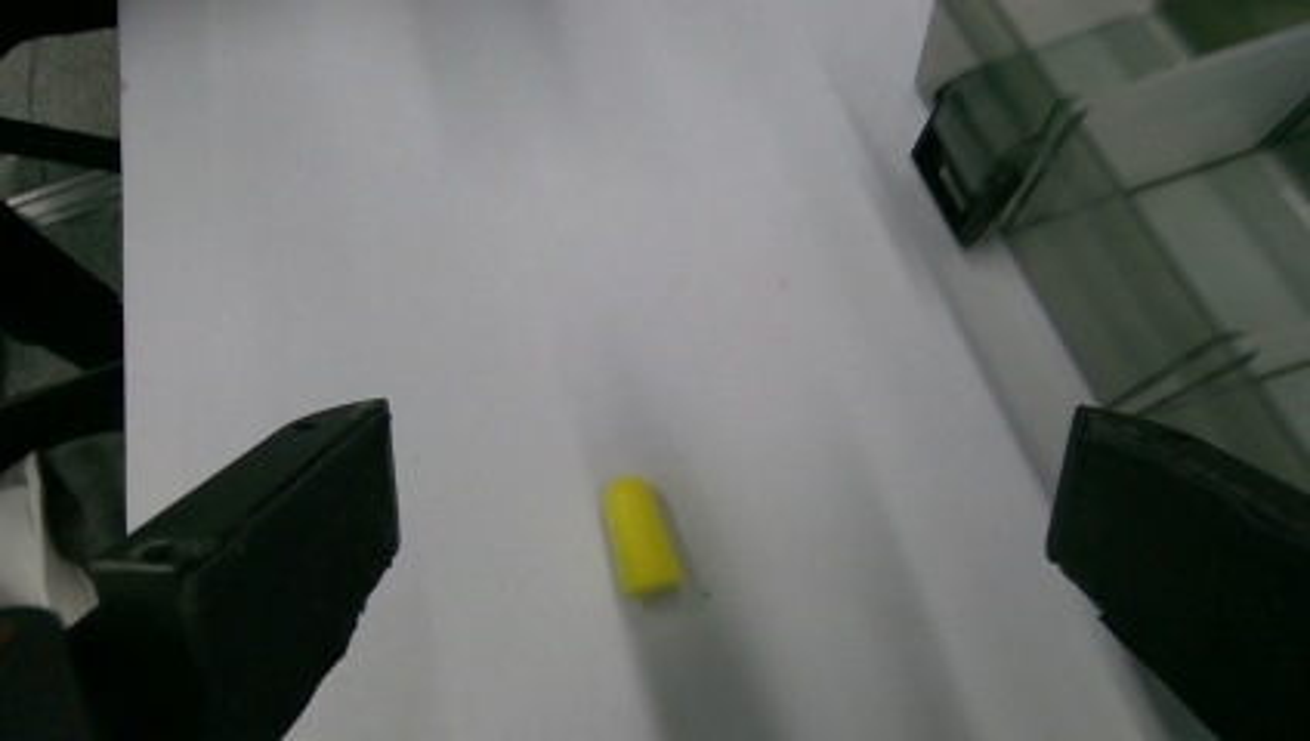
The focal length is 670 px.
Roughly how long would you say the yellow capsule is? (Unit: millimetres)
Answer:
25 millimetres
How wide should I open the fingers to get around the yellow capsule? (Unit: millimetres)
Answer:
11 millimetres
